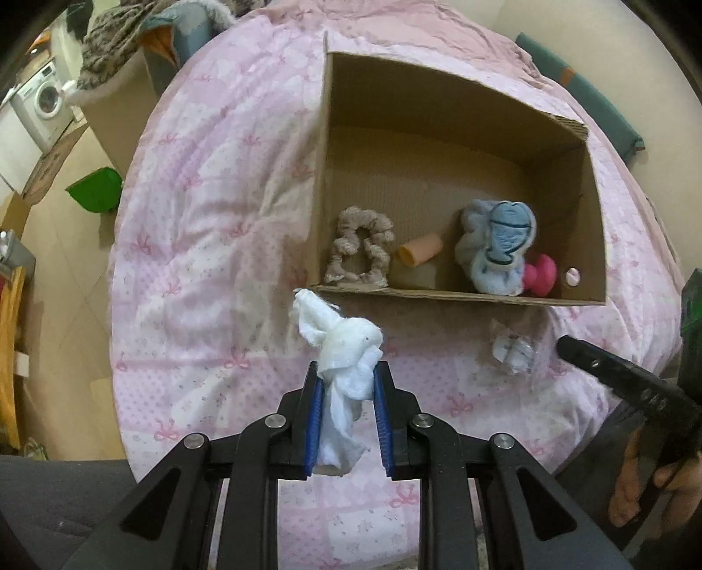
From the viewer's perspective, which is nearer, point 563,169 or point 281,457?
point 281,457

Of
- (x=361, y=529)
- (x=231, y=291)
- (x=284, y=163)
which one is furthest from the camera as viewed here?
(x=284, y=163)

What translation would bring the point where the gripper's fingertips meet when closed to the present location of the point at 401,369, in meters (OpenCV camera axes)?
(0.044, 0.025, 0.087)

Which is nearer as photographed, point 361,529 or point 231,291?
point 361,529

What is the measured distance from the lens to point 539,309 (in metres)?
0.252

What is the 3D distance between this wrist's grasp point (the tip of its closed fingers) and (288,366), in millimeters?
91

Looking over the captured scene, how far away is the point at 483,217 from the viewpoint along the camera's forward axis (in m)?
0.220

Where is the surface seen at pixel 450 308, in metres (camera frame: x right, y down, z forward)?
(0.096, 0.010, 0.241)

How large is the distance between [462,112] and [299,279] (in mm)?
224

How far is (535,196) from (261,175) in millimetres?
335

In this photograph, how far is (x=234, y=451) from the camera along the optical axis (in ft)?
0.227

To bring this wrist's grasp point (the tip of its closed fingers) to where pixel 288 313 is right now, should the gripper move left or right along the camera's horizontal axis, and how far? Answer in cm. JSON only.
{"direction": "left", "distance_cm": 4.9}

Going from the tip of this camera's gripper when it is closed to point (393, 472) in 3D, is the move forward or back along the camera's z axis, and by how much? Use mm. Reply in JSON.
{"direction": "back", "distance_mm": 65}

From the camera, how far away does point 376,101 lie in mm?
198

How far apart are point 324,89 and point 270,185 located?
13.9cm

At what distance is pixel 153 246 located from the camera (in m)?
0.227

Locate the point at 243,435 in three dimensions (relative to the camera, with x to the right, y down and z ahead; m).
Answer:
(-0.032, 0.042, 0.071)

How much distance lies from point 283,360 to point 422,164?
0.770 ft

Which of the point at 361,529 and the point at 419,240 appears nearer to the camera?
the point at 361,529

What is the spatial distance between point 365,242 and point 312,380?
0.531 ft

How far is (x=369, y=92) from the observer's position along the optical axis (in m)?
0.187

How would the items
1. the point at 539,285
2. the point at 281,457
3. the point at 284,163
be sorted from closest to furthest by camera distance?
the point at 281,457
the point at 539,285
the point at 284,163

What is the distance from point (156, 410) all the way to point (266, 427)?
0.559ft

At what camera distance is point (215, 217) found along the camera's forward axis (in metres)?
0.240

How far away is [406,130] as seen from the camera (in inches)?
9.62

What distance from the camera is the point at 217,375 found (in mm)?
197

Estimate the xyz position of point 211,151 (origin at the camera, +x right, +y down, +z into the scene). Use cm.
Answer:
(-16.1, -17.3, 25.5)
